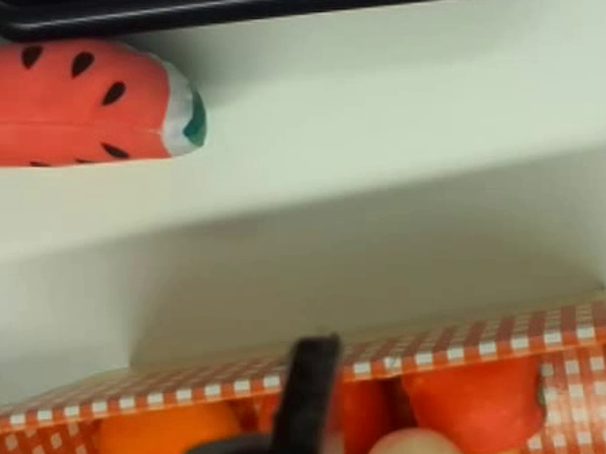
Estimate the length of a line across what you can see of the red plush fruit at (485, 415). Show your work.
Real size: about 4.8 cm
Edge pixels: (421, 426), (542, 407)
Size in pixels = sqrt((542 - 421)^2 + (426 - 407)^2) = 122 px
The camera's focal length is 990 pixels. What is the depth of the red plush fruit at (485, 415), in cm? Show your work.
Distance = focal length * real size / size in pixels = 990 * 4.8 / 122 = 39.0 cm
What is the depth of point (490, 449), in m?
0.389
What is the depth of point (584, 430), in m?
0.426
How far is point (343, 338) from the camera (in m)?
0.430
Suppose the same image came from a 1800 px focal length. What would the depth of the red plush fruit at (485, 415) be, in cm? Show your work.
Distance = focal length * real size / size in pixels = 1800 * 4.8 / 122 = 70.8 cm
